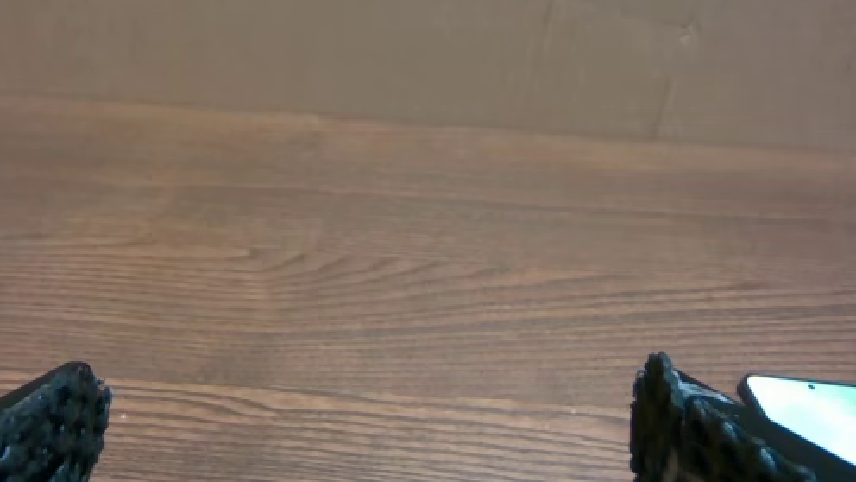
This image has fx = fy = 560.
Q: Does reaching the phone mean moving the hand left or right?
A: right
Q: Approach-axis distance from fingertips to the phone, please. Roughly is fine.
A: around 145 mm
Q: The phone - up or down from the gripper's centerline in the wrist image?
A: down
